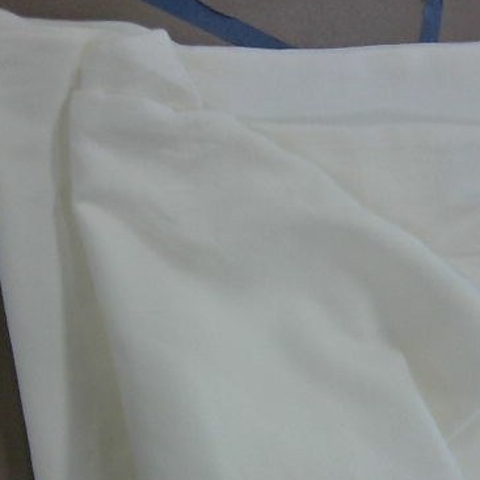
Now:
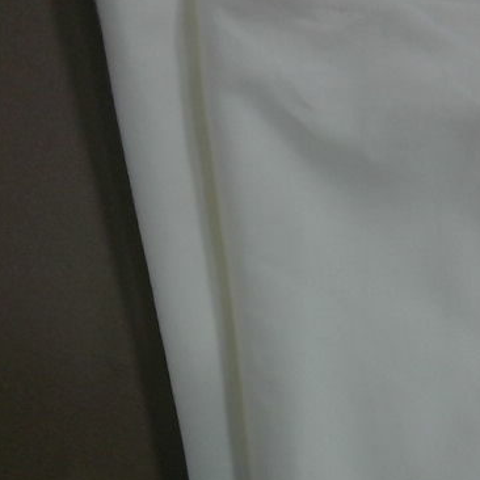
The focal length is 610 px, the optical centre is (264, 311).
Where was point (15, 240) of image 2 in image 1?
out of view
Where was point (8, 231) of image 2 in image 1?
out of view
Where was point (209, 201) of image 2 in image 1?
[58, 296]
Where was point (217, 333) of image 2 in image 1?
[62, 417]
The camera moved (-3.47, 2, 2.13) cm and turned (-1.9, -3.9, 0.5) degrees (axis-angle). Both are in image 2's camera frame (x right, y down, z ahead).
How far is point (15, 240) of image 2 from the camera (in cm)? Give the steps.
Match in image 1: out of view, so can't triangulate
Depth ≈ 15.0 cm
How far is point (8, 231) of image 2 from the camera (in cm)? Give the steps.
Match in image 1: out of view, so can't triangulate
Depth ≈ 15.0 cm
